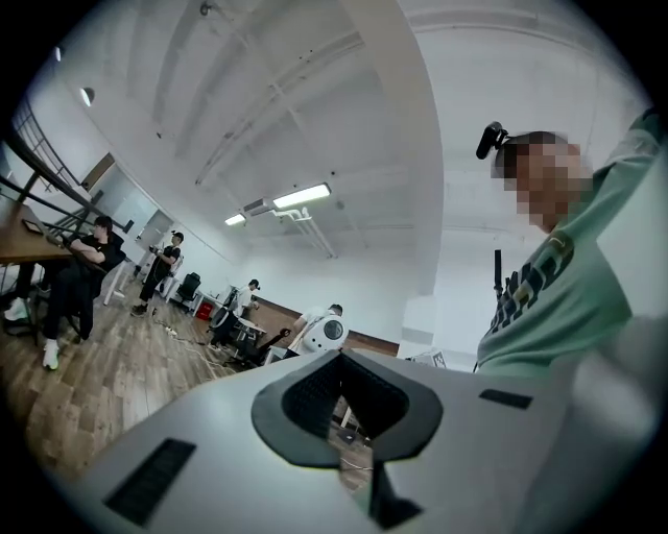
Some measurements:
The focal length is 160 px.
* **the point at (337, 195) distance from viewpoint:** 2.6 m
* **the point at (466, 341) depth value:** 1.6 m
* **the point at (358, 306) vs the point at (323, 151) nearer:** The point at (323, 151)
